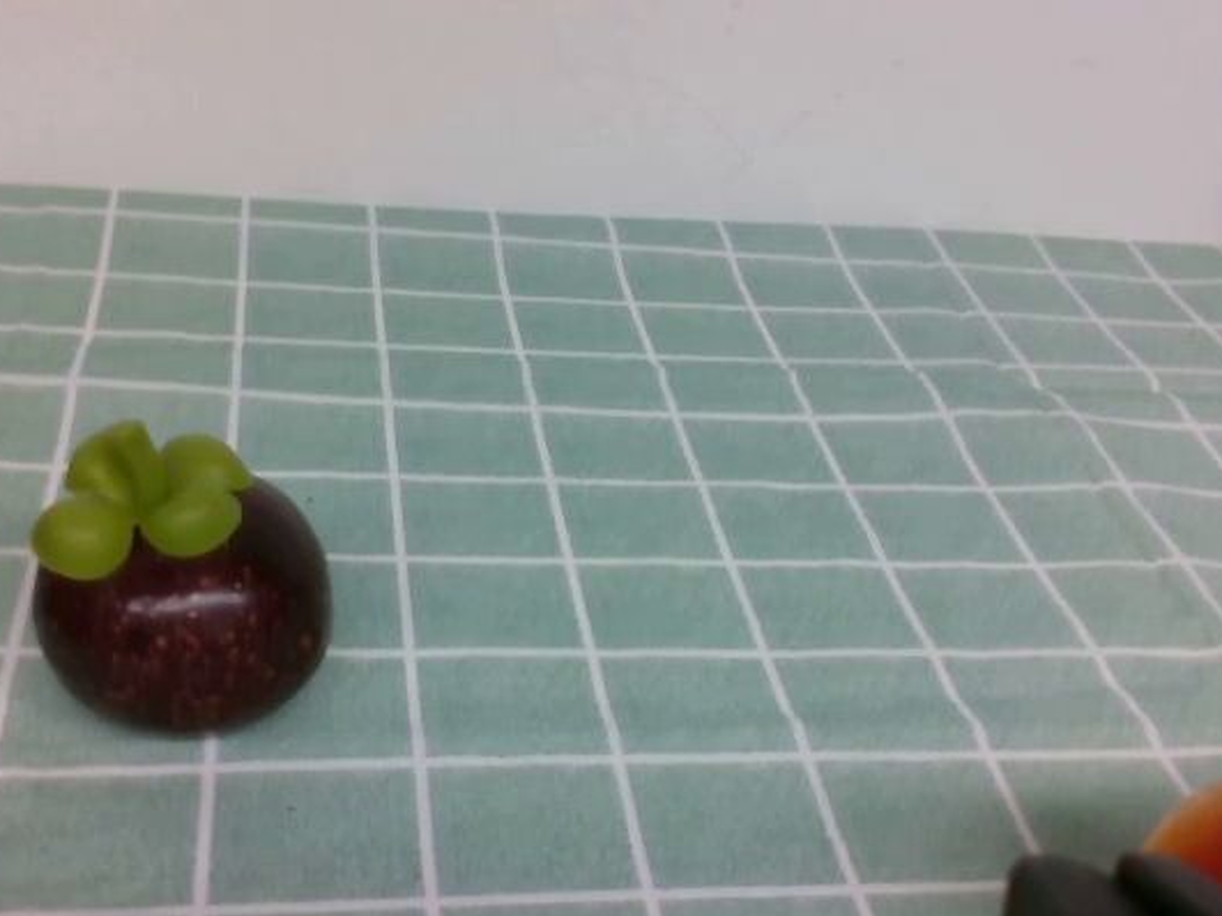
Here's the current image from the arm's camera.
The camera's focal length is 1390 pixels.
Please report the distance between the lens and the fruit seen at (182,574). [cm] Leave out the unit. 31.1
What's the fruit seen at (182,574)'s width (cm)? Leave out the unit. 6.5
